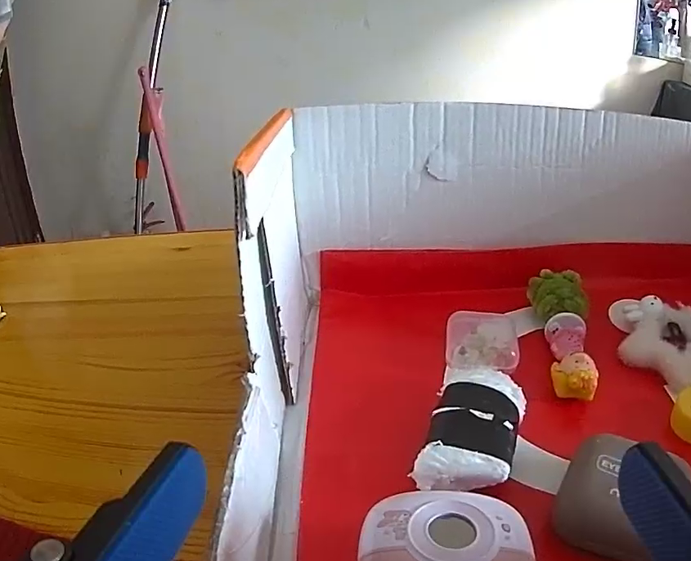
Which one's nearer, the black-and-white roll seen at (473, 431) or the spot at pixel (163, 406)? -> The black-and-white roll seen at (473, 431)
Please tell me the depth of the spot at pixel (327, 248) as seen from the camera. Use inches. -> 10.6in
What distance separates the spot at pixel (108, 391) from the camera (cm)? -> 23.5cm
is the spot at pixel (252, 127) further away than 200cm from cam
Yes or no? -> No
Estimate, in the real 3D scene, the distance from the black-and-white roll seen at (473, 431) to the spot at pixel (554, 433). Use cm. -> 4.7cm
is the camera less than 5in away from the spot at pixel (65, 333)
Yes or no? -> No
